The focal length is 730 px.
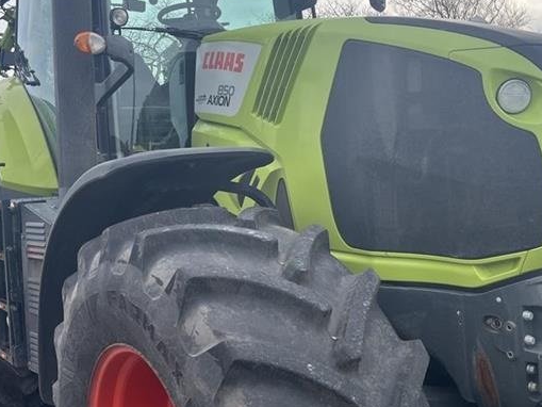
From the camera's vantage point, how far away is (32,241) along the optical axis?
2962 mm

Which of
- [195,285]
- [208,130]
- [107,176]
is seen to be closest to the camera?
[195,285]

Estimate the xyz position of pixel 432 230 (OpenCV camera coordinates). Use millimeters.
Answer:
(491, 82, 2215)

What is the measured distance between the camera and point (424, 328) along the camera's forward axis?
222cm

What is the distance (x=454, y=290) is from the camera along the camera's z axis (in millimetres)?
2185

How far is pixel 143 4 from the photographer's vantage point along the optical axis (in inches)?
119

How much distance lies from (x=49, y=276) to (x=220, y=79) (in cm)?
97

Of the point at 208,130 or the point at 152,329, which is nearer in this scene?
the point at 152,329

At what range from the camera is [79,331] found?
7.18ft

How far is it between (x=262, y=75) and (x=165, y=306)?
1.09 m

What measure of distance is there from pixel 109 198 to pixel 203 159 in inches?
15.7

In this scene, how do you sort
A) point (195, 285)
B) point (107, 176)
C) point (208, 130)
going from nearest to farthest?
point (195, 285)
point (107, 176)
point (208, 130)

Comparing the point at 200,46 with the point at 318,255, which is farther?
the point at 200,46

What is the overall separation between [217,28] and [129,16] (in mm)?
376

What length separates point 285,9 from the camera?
140 inches

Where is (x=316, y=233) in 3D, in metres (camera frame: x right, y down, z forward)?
(0.12, 0.08, 1.98)

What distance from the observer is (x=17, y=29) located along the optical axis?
3764 millimetres

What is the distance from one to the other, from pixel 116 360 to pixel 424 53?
133 centimetres

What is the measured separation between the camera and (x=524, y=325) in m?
2.07

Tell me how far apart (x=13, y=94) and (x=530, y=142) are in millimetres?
2575

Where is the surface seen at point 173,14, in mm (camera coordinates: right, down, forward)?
(-416, -803, 3064)

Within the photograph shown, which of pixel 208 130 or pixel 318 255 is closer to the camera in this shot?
pixel 318 255

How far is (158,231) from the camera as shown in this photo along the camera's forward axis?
2000 millimetres
